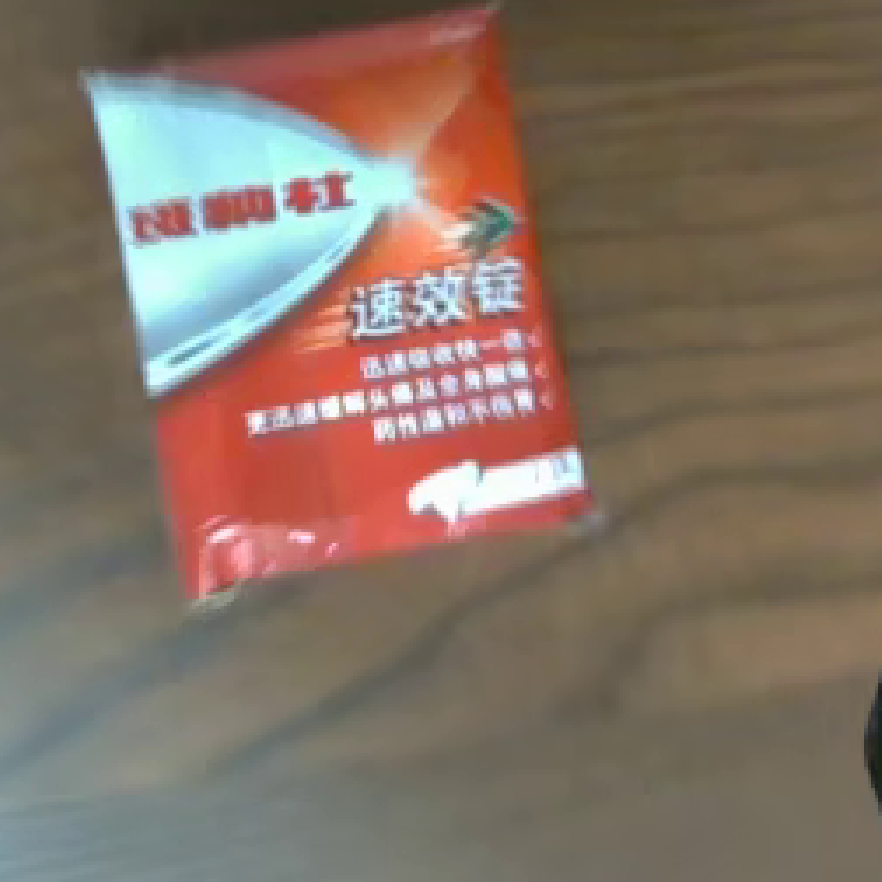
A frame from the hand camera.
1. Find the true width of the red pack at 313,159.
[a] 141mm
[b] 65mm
[b]
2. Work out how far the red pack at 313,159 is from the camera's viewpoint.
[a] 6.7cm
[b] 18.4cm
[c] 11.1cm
[b]
